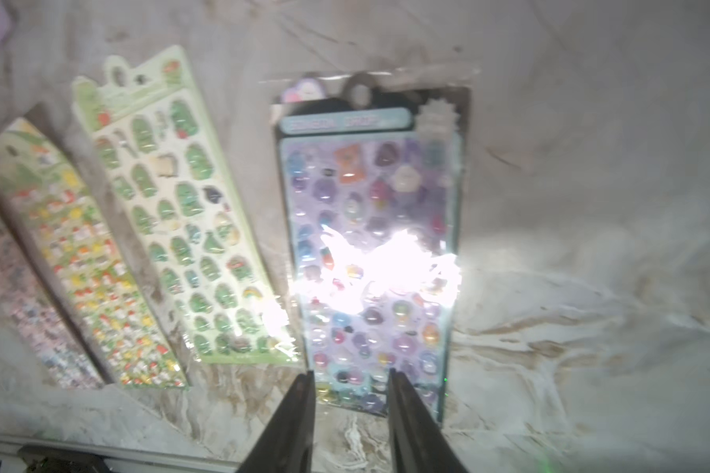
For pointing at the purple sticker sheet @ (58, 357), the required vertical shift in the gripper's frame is down.
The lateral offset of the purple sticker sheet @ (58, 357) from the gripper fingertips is 31.7cm to the left.
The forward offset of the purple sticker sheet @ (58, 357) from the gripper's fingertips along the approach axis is 13.5cm.
